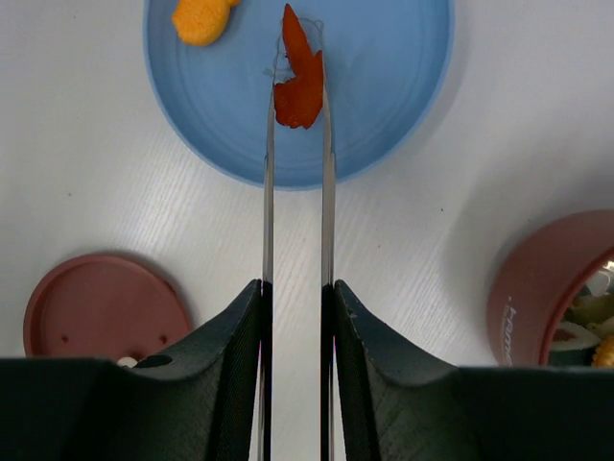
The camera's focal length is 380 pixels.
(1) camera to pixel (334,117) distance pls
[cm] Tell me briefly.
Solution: The camera is separated from pixel (334,117) by 26.2cm.
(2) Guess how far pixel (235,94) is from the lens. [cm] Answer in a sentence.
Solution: From where the picture was taken, pixel (235,94) is about 26.6cm away.
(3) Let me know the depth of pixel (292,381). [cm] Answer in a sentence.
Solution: As far as I can tell, pixel (292,381) is 29.4cm from the camera.
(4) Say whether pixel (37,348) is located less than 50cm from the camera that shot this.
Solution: Yes
